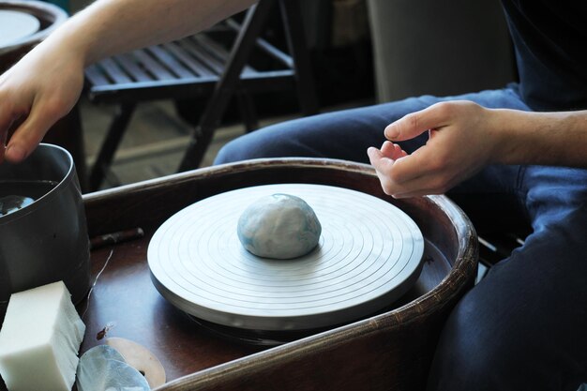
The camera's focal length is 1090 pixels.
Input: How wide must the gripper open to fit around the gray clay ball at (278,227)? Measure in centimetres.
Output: 9.0
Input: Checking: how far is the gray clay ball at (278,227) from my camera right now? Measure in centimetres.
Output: 116.0
